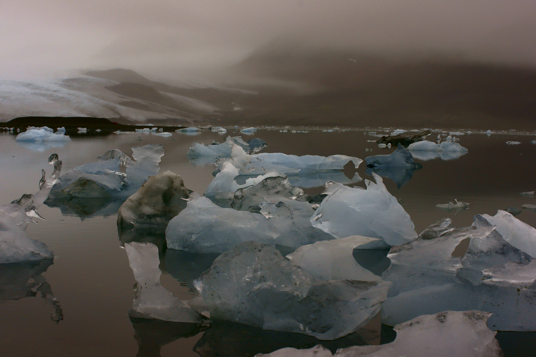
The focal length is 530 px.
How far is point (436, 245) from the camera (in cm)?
443.1
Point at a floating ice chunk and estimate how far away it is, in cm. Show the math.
Location: (286, 294)
Edge pixels: (197, 279), (376, 313)
Apparent span = sqrt((376 - 197)^2 + (313 - 279)^2) = 182 px
Actual span ≈ 145.0 cm
Depth = focal length * actual span / apparent span = 530 * 145.0 / 182 = 422.3 cm
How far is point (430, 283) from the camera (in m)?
4.344
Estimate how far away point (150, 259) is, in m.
4.624
